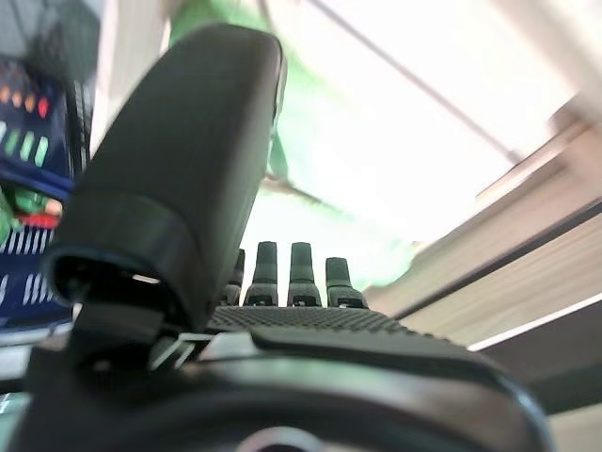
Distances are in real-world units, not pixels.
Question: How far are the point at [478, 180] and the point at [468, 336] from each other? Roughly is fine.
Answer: 12cm

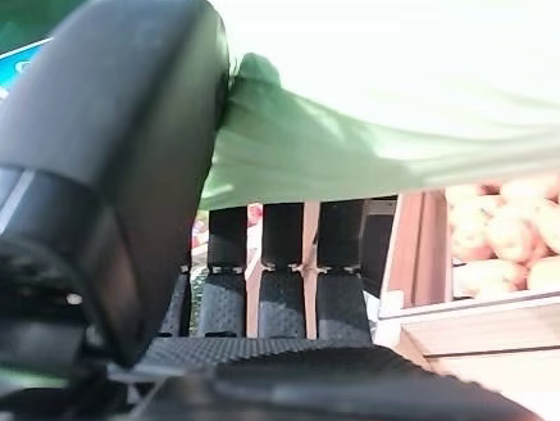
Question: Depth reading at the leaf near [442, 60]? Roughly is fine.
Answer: 10cm

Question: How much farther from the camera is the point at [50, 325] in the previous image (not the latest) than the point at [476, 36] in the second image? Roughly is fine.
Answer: 48cm

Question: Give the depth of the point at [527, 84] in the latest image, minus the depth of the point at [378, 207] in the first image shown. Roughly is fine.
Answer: -15cm

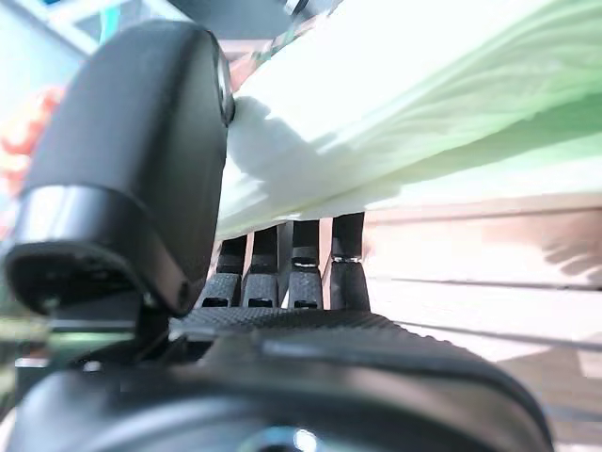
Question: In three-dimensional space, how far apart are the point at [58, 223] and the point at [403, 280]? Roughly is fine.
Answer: 40cm

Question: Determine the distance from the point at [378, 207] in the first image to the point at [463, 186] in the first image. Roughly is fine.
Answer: 6cm

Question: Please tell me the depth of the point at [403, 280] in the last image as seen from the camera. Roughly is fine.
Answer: 38cm

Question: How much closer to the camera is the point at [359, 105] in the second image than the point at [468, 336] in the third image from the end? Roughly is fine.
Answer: 12cm

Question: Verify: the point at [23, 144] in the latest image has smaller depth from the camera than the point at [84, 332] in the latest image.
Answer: no

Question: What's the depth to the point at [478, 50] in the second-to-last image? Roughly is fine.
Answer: 9cm

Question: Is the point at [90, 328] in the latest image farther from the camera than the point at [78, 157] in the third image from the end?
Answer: no

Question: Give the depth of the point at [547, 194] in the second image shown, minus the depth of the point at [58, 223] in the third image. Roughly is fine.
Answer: 44cm

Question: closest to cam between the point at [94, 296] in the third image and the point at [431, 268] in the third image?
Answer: the point at [94, 296] in the third image

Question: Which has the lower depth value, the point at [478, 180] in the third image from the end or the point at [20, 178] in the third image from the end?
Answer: the point at [478, 180] in the third image from the end

